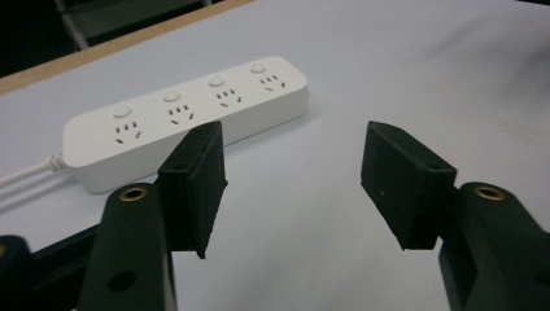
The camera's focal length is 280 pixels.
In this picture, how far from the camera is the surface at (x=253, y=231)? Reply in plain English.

The surface at (x=253, y=231) has a depth from the camera of 19.0 cm.

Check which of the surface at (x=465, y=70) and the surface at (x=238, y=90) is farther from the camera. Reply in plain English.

Between the surface at (x=465, y=70) and the surface at (x=238, y=90), the one lying at greater depth is the surface at (x=465, y=70).

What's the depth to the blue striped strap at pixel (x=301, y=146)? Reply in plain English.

No blue striped strap in view, so I can't say.

